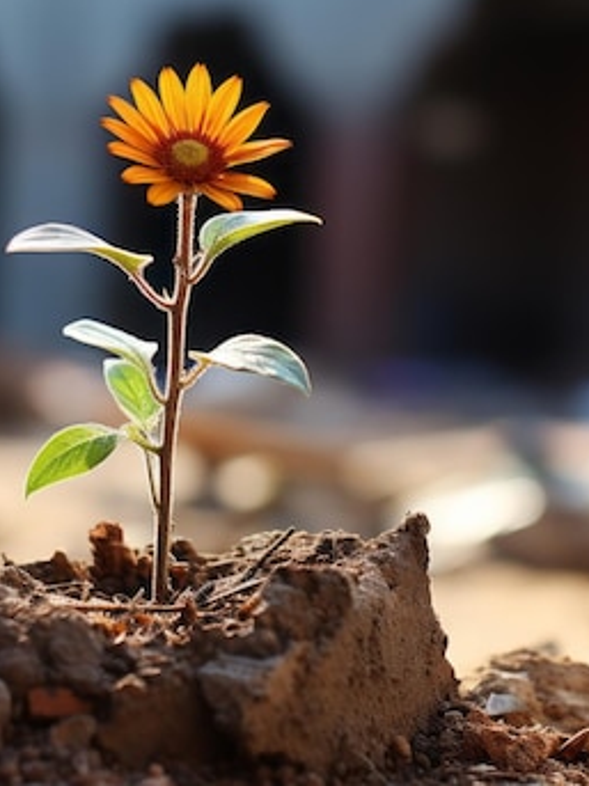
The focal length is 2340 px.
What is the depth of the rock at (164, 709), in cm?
71.2
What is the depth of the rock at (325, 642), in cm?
74.5
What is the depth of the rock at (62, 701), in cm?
70.7
